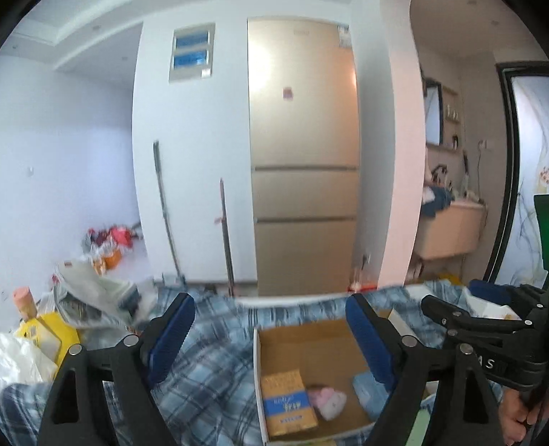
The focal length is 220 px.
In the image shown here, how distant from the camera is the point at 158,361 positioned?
0.07 m

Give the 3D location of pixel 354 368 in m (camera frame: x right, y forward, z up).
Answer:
(0.120, 0.256, -0.212)

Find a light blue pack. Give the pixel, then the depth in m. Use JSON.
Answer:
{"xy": [369, 391], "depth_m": 0.196}

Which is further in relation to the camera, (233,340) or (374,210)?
(374,210)

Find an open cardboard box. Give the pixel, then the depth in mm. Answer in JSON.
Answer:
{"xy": [307, 338], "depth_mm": 315}

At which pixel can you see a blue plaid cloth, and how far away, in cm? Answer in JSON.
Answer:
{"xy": [206, 373], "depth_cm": 23.2}

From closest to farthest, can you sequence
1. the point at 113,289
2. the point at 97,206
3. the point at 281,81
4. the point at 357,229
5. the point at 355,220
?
the point at 113,289 → the point at 281,81 → the point at 355,220 → the point at 357,229 → the point at 97,206

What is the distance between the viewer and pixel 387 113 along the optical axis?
105.3 cm

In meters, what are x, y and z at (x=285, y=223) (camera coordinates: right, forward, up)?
(0.051, 1.051, -0.001)

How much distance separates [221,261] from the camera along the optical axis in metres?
1.66

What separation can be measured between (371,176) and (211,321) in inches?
53.35

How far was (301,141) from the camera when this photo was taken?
94.6 centimetres

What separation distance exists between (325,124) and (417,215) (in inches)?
31.65

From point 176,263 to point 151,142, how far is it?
0.98 meters

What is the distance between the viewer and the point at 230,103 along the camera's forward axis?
132.4cm

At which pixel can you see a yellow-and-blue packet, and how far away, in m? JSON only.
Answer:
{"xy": [289, 402], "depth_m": 0.191}

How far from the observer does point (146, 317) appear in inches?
13.93

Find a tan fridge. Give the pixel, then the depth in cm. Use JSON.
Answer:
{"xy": [303, 155], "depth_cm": 96.6}

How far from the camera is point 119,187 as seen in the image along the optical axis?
2676mm

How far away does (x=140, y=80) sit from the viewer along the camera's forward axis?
1.19m

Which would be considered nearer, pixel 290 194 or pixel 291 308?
pixel 291 308

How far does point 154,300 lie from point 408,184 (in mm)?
1317
